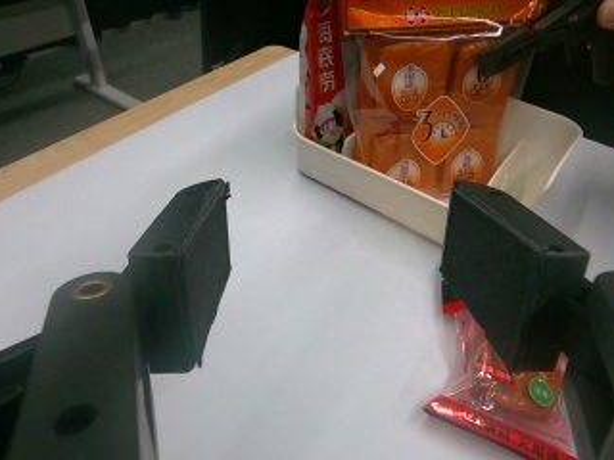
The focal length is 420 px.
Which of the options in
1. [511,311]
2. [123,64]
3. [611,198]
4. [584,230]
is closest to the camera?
[511,311]

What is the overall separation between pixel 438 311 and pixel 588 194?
26.0 cm

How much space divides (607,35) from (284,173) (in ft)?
0.98

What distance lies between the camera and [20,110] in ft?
5.56

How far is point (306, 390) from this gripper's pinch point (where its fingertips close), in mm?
200

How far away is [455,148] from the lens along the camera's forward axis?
0.38 metres

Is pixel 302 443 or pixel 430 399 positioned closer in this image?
pixel 302 443

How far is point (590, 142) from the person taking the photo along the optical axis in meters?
0.53

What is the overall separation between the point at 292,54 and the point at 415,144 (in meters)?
0.41

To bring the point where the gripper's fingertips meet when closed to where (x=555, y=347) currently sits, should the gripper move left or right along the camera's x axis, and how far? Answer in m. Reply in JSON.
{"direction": "right", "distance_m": 0.044}

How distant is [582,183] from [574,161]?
0.04 metres

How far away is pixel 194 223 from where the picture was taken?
84 millimetres

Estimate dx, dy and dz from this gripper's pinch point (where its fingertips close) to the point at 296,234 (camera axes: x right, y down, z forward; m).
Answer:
(-0.015, 0.009, 0.268)

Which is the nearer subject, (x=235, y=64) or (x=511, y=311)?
(x=511, y=311)

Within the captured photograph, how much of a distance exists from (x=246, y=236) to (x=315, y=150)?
104mm

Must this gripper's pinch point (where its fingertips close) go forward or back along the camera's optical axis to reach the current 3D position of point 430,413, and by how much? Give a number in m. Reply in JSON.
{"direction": "forward", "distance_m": 0.149}

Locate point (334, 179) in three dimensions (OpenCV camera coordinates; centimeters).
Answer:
(2.7, -4.9, 40.3)

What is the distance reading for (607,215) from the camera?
0.43 metres

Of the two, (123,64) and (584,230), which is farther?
(123,64)

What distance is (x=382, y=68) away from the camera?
33.1 cm

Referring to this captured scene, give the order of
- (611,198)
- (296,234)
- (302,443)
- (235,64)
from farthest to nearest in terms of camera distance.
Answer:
(235,64) > (611,198) > (296,234) > (302,443)

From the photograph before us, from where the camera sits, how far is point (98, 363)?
5.6cm

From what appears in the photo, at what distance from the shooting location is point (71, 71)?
6.392ft

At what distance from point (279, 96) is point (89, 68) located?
4.971 feet

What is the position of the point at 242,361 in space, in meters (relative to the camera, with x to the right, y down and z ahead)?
(-0.044, 0.090, 0.286)

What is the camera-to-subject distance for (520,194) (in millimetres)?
420

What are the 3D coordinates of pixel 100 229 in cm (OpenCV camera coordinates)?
(-18.0, -0.1, 36.3)
